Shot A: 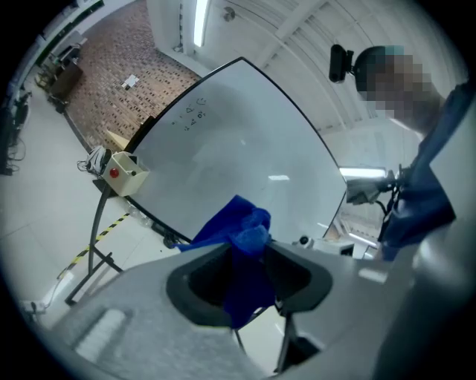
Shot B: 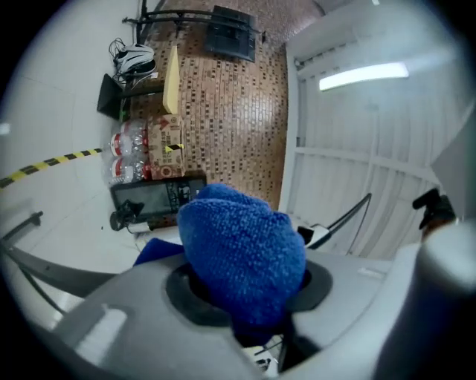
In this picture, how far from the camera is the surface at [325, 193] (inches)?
67.5in
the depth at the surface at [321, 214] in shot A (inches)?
27.3in
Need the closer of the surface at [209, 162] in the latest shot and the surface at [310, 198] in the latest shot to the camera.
The surface at [209, 162] in the latest shot
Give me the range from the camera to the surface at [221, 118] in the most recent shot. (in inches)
52.3in
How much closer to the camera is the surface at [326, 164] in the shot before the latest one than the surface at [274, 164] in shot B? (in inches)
49.1in
